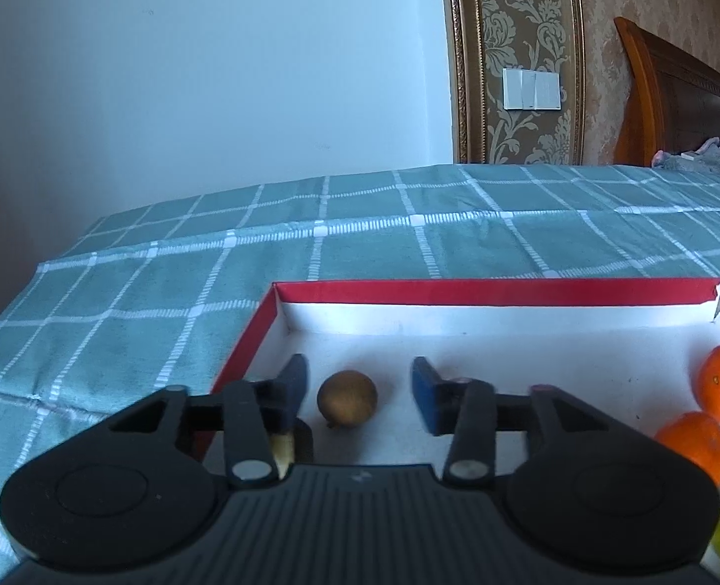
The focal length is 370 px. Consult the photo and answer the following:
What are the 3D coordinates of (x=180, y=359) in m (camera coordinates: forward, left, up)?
(0.216, 0.115, -0.044)

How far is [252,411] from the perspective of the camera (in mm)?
82

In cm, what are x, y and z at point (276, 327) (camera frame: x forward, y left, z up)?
(21.1, 4.8, -2.0)

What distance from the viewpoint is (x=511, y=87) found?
0.638 meters

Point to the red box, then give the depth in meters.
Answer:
(495,291), 0.198 meters

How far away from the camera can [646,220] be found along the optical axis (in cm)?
31.8

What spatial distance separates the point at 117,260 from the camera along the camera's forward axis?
34.6cm

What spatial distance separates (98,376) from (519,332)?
0.273 meters

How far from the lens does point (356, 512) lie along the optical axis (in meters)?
0.052

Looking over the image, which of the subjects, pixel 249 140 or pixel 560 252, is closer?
pixel 560 252

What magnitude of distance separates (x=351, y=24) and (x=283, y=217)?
18.24 inches

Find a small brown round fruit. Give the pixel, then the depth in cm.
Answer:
(347, 398), 15.4 cm

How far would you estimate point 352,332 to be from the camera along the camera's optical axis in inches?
8.59

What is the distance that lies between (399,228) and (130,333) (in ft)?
0.818

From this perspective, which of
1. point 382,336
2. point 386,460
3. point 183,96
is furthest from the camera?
point 183,96

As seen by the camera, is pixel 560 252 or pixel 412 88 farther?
pixel 412 88

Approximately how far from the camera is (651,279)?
179mm

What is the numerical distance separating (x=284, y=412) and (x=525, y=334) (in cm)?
15.8

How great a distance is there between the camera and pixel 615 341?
0.605 ft
